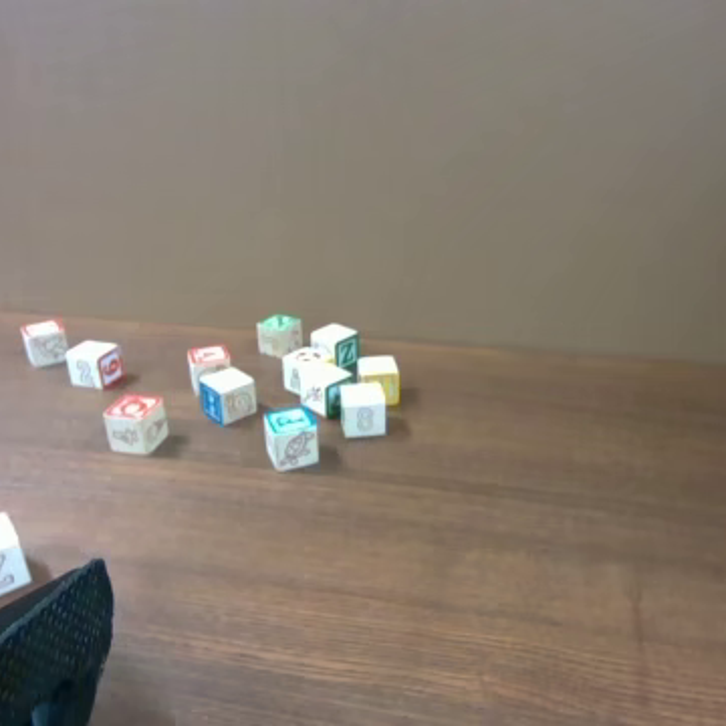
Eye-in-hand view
1. Do you think the letter cube seen at <287, 424> is too wide for the gripper fingers if they open to 5cm? Format: JSON
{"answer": false}
2. For the letter cube seen at <287, 424> to reach the location of the green-faced cube seen at <337, 339>, what distances along the camera's left/right, up/down and forward/back are needed? Report lengths in cm. Count right and up and forward as positive. Format: JSON
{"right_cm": 1.7, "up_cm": 6.0, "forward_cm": 12.3}
